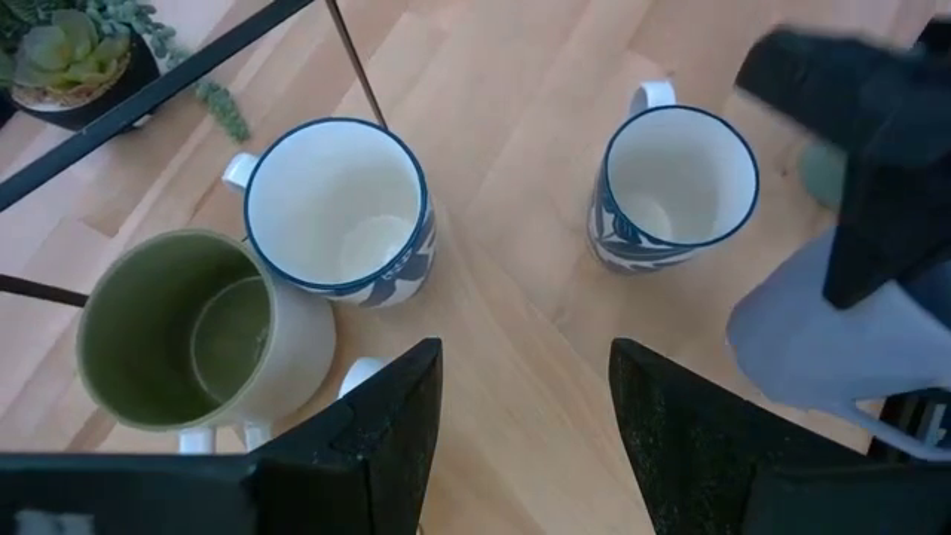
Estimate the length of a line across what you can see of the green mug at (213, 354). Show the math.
Actual span ≈ 12.2 cm
Opposite edges: (100, 279), (295, 409)
Apparent span = √((295 - 100)² + (409 - 279)²) = 234 px
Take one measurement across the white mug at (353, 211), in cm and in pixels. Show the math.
Actual span ≈ 8.5 cm
Opposite edges: (259, 253), (424, 181)
Apparent span = √((424 - 259)² + (253 - 181)²) = 180 px
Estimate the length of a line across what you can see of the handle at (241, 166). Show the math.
Actual span ≈ 2.0 cm
Opposite edges: (231, 187), (248, 153)
Apparent span = √((248 - 231)² + (187 - 153)²) = 38 px
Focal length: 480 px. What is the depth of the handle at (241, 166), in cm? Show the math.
Distance from the camera = focal length × actual span / apparent span = 480 × 2.0 / 38 = 25.3 cm
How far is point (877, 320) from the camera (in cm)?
20.0
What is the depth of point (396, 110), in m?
0.41
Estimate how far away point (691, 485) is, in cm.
7.2
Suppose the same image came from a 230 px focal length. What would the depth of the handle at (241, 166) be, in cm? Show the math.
Distance from the camera = focal length × actual span / apparent span = 230 × 2.0 / 38 = 12.1 cm
